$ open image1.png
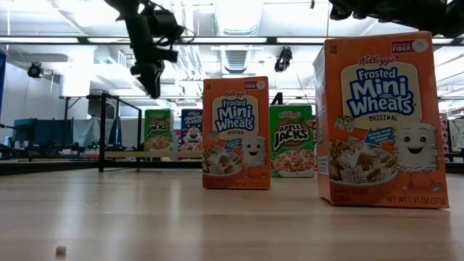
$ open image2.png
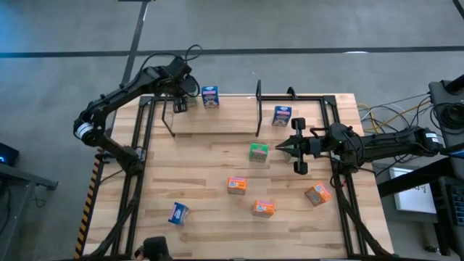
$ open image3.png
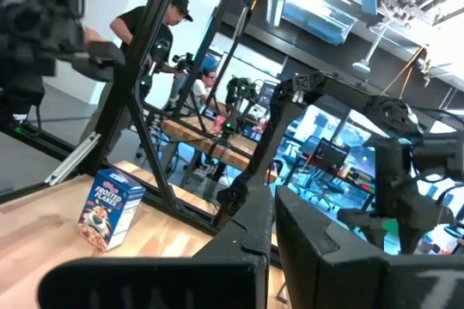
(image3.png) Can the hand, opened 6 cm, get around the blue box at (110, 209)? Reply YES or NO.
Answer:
NO
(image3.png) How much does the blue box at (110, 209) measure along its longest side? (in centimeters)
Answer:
13
